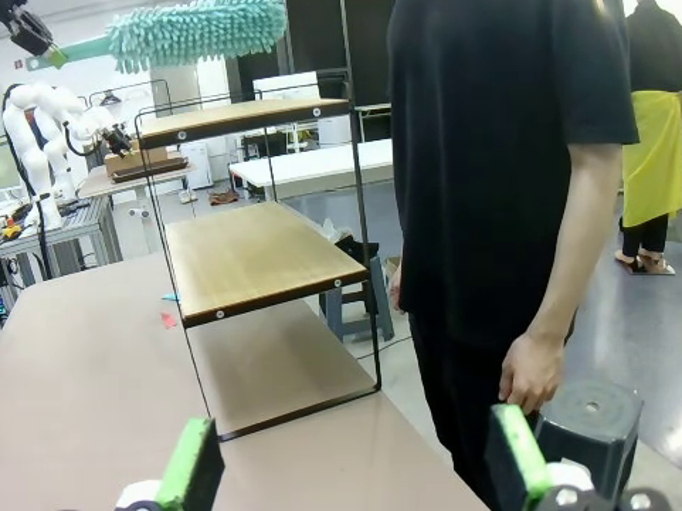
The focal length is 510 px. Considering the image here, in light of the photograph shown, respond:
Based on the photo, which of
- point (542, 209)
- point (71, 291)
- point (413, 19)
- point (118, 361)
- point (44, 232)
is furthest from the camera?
point (44, 232)

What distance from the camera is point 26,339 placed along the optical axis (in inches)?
32.70

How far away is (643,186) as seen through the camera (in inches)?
87.25

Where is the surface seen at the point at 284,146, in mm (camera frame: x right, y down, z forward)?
(-664, -1279, 5884)

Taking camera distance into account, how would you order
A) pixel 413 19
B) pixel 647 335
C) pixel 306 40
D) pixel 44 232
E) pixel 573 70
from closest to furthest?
pixel 573 70 → pixel 413 19 → pixel 647 335 → pixel 44 232 → pixel 306 40

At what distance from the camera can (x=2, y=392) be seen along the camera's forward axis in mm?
662

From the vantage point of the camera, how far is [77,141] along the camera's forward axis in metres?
2.302

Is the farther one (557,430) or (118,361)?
(557,430)

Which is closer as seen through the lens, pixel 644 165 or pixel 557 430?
pixel 557 430

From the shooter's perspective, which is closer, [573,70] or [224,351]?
[573,70]

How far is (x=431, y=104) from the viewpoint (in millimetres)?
667

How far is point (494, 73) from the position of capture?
0.569m

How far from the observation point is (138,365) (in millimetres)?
715

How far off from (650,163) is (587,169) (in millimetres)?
2082

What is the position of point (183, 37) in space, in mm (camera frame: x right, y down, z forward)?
(-239, -336, 709)

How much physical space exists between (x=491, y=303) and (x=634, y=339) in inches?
66.11

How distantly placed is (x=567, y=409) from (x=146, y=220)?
2.840 m

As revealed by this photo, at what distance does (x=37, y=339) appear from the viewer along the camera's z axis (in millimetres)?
831

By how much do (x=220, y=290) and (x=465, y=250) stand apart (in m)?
0.336

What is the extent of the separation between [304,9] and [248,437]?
714.8cm

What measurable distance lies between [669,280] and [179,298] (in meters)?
2.717

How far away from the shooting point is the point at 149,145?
0.428 meters

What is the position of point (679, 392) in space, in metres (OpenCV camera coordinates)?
(1.269, 0.494, 1.560)
